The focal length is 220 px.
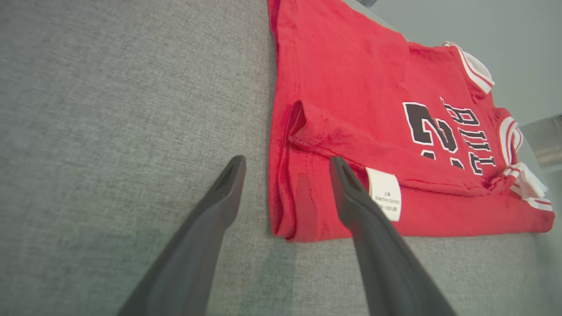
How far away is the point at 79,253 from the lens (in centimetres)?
8.0

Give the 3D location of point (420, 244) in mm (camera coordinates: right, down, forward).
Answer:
(106, 72, 160)

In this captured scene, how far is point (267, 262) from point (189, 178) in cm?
5.9

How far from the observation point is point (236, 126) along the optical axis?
124mm

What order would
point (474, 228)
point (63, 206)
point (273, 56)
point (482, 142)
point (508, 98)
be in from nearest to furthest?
point (63, 206) < point (273, 56) < point (474, 228) < point (482, 142) < point (508, 98)

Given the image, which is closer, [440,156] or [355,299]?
[355,299]

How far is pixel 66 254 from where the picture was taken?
3.09 inches

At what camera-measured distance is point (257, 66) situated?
14.6 cm

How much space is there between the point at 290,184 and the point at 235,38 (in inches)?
4.17

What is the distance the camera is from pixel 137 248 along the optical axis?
0.089m

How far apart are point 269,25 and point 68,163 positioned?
0.500 feet

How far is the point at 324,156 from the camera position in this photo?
0.137 metres

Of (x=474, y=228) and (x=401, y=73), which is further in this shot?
(x=401, y=73)

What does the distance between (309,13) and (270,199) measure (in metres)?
0.166

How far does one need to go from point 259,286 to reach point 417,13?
0.767m

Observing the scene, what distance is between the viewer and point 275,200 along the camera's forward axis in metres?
0.119

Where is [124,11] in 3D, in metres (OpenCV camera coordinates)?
(-0.090, -0.079, 0.117)

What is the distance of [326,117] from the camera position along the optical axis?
131 mm

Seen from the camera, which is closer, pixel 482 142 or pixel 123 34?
pixel 123 34

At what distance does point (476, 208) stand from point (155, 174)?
0.275m

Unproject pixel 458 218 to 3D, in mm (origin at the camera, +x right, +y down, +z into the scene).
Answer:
(156, 60, 184)

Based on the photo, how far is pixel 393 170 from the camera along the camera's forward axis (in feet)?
0.529

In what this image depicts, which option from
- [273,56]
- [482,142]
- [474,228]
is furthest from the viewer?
[482,142]
